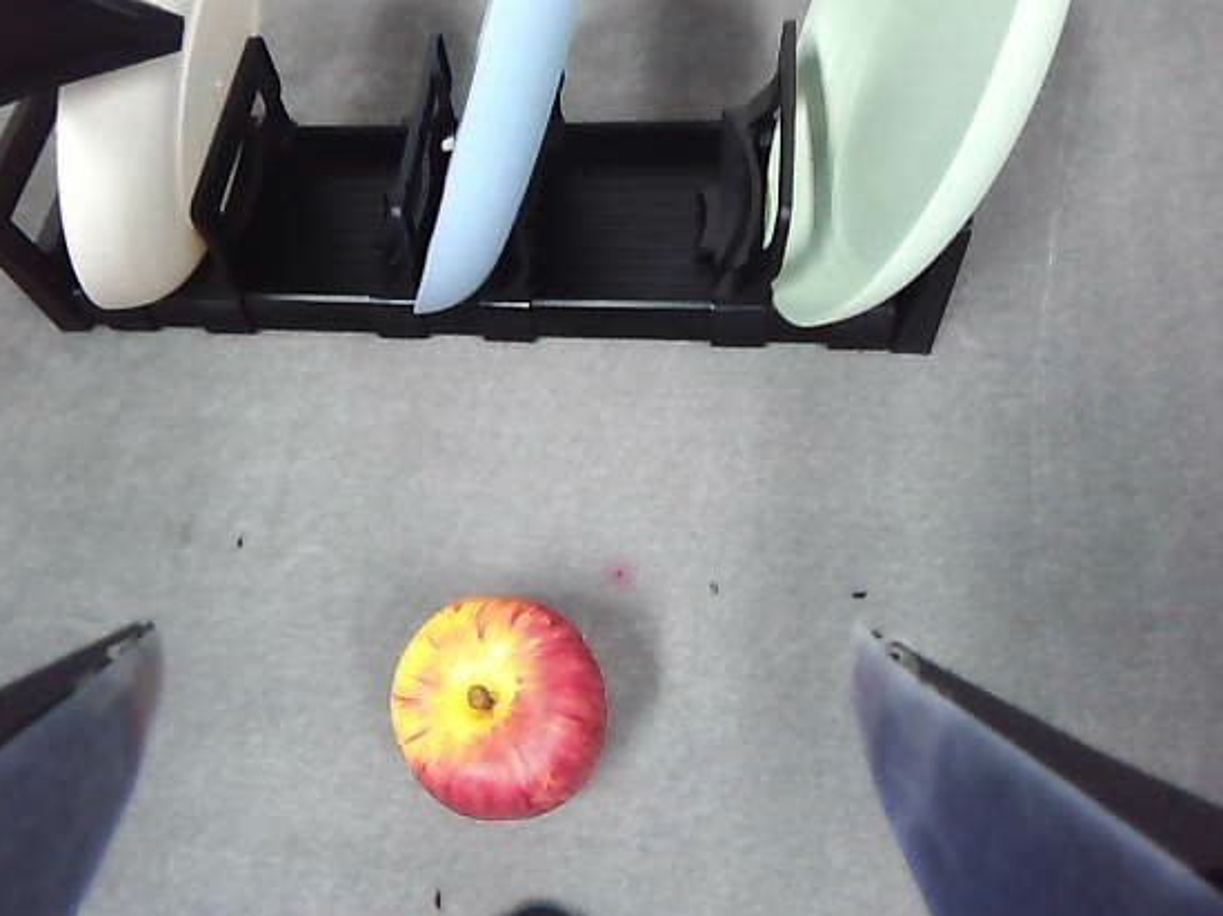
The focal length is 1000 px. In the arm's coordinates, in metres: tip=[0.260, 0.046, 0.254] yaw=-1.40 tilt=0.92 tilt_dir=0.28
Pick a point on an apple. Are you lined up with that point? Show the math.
Apple: pixel (499, 688)
Where the gripper would land if lowered straight down: (617, 902)
Error right in the picture ≈ -0.032 m
Error up in the picture ≈ 0.054 m
Picture right, in the arm's axes = (cos(yaw), sin(yaw)) = (cos(-1.40), sin(-1.40)) = (0.170, -0.985)
Picture up, in the arm's axes = (-sin(yaw), cos(yaw)) = (0.985, 0.170)
Move = error right × picture right + error up × picture up = -0.032 × (0.170, -0.985) + 0.054 × (0.985, 0.170) = (0.048, 0.041) m
Target = tip + move = (0.260, 0.046) + (0.048, 0.041) = (0.308, 0.087) m
Distance to move = √(0.048² + 0.041²) = 0.063 m
Lined up (within 0.02 m)? 0.063 ≥ 0.02, so no
